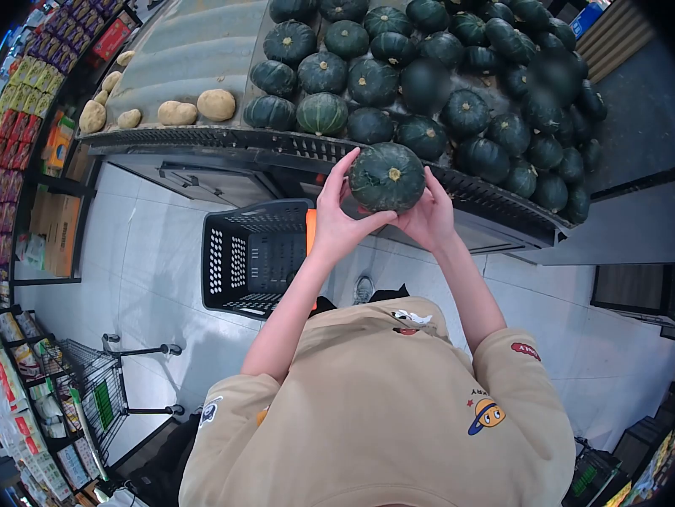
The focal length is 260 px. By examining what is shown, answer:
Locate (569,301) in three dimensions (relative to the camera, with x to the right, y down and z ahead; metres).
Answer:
(1.724, 0.331, 1.315)

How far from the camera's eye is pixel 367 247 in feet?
4.655

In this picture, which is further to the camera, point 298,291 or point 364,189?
point 298,291

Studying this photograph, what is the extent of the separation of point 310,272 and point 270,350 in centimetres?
12.4

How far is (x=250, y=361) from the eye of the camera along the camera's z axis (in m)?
0.331

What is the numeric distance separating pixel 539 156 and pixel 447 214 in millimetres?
314

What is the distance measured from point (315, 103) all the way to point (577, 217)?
23.97 inches

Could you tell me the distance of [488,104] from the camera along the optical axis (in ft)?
1.402

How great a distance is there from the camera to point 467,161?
0.424 metres

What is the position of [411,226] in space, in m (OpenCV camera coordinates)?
(0.103, -0.038, 0.350)

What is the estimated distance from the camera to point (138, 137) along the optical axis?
1.737 feet

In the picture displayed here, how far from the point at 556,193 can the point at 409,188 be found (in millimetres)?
402

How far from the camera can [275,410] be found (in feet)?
0.774

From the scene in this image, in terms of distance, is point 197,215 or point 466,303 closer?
point 466,303

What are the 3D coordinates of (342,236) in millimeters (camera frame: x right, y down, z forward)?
(5, -20, 306)

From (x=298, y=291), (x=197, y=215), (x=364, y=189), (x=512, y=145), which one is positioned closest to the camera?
(x=364, y=189)

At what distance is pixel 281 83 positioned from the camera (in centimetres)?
37.8

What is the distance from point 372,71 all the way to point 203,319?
5.199 ft

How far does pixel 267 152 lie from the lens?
0.553 m

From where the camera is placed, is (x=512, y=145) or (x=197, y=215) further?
(x=197, y=215)

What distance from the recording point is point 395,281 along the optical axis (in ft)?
4.703

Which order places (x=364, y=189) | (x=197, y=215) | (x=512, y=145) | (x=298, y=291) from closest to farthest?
1. (x=364, y=189)
2. (x=298, y=291)
3. (x=512, y=145)
4. (x=197, y=215)

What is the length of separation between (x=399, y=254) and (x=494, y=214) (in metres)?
0.887
